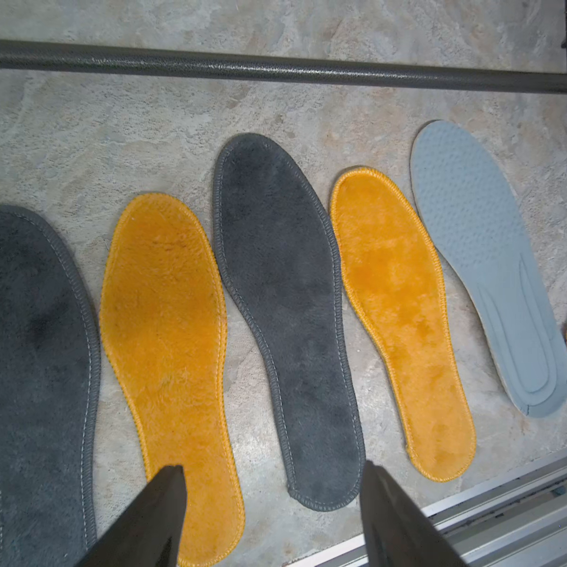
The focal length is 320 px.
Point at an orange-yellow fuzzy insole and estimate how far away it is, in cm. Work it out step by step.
Position in the image: (389, 258)
Opposite edges: (358, 168), (456, 477)
Size in the image = √((456 - 358)² + (477 - 168)²) = 324 px
Physical size ≈ 24.4 cm
Depth = focal length · physical size / size in the image = 320 · 24.4 / 324 = 24.1 cm
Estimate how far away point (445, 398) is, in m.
0.254
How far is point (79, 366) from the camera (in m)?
0.200
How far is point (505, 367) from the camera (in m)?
0.267
